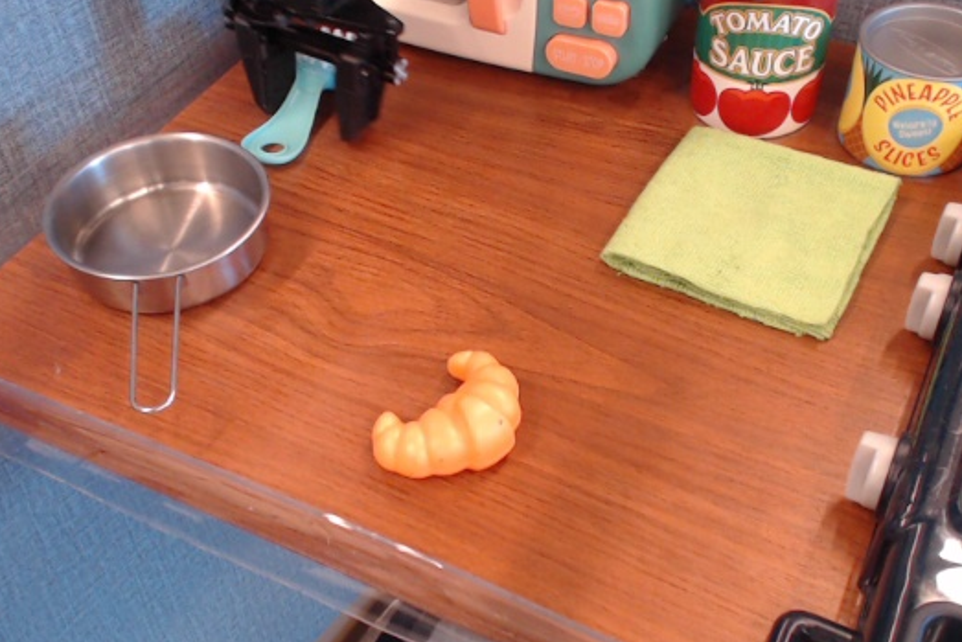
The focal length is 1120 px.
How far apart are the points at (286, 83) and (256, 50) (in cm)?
3.5
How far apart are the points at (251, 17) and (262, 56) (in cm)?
2.0
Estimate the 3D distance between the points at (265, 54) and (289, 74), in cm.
2.7
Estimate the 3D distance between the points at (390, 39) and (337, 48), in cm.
3.2
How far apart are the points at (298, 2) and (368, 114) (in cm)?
6.8
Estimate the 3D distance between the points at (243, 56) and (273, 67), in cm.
1.7
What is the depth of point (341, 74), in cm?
54.0
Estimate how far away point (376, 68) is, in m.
0.540
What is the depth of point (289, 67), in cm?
58.7
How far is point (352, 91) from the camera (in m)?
0.543
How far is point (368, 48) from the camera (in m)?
0.534
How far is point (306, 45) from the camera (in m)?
0.552
